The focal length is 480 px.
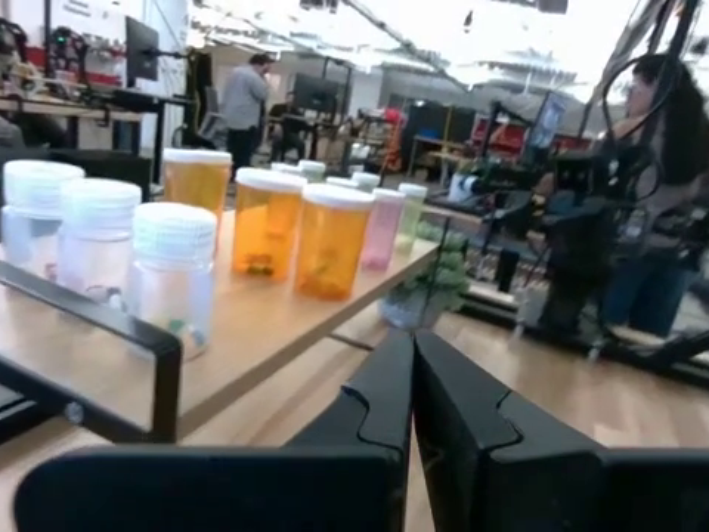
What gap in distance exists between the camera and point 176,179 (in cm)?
32.6

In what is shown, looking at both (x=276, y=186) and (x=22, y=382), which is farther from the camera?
(x=276, y=186)

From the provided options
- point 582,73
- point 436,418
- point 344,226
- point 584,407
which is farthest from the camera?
point 582,73

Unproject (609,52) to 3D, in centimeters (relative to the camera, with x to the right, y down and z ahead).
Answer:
(202.1, -169.4, 369.2)

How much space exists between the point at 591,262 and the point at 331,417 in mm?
697

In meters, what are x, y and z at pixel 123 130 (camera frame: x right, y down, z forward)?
(-1.624, -0.951, 3.429)

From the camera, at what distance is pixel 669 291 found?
64.6 cm

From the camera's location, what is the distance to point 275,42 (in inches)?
169.12

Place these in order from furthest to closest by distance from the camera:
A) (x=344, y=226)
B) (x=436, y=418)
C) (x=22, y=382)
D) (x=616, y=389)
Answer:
(x=616, y=389), (x=344, y=226), (x=22, y=382), (x=436, y=418)

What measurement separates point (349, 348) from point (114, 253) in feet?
1.236

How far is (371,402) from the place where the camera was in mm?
70

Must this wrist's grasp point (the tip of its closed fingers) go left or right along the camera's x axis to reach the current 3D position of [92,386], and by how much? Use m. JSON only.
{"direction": "left", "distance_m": 0.113}

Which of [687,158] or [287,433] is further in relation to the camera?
[687,158]

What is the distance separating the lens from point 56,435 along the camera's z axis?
0.357 m

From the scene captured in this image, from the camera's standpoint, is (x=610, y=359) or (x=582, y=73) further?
(x=582, y=73)

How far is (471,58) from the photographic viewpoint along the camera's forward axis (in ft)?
13.042

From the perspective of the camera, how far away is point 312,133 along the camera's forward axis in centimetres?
404.9

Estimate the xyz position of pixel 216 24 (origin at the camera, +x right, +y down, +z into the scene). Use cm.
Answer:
(-123.2, -216.0, 432.9)

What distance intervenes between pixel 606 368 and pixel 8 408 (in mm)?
669

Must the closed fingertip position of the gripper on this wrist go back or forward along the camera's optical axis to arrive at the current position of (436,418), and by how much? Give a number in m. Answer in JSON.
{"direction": "back", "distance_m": 0.030}

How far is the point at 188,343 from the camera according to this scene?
0.207m

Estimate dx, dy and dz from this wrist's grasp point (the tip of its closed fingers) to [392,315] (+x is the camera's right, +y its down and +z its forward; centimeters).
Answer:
(3.7, 4.7, 54.2)

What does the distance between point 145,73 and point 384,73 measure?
6.263ft

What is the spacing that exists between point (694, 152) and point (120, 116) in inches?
132.93

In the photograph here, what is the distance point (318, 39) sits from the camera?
13.797 ft

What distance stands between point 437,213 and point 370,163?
100.33 inches

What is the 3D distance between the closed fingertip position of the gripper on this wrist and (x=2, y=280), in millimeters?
157
